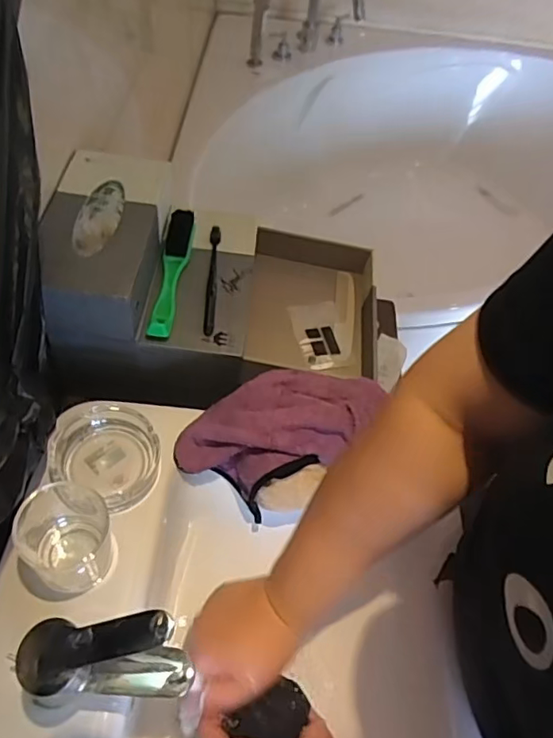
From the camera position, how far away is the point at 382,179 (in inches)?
81.03

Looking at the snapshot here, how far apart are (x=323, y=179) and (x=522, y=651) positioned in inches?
75.05

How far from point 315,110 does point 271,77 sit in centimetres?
20.9

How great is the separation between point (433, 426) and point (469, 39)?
219.4 centimetres

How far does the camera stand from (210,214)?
0.74 meters

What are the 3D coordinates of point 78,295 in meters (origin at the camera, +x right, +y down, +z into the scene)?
(-0.201, -0.075, 0.536)

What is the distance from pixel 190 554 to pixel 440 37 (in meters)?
2.13

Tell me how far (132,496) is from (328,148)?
169.4 centimetres

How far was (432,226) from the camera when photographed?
2220 millimetres

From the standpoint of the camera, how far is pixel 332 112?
1.83 m

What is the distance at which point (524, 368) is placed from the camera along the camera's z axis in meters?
0.28

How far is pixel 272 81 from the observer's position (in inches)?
66.07

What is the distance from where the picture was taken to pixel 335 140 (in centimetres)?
190.1

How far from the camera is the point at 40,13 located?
153.3cm

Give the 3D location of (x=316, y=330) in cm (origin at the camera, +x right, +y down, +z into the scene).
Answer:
(5.3, -5.2, 73.9)

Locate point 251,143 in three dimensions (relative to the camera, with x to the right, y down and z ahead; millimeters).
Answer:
(-83, -748, 1778)

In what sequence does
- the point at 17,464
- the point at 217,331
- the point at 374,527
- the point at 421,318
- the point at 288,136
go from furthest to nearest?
the point at 288,136
the point at 421,318
the point at 217,331
the point at 17,464
the point at 374,527

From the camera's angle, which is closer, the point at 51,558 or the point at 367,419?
the point at 51,558

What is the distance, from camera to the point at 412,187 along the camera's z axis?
2.13 metres

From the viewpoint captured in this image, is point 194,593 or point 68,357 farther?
point 68,357

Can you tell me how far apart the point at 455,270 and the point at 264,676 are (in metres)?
2.10

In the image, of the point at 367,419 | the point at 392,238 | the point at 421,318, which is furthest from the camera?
the point at 392,238
